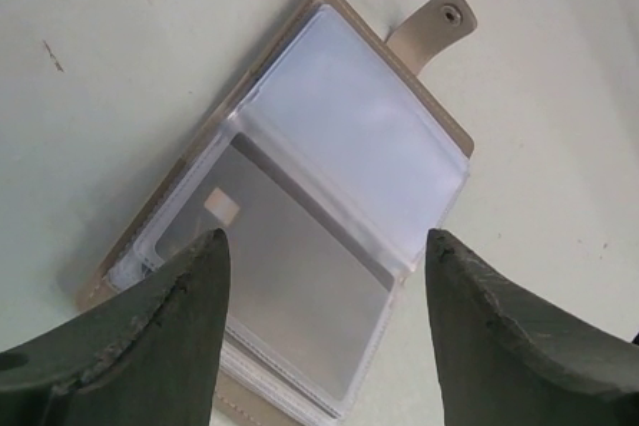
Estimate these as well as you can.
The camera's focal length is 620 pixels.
[request] How far ahead of the fingertips, along the gripper's axis, is the card holder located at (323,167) (inches)?
[reply] 2.6
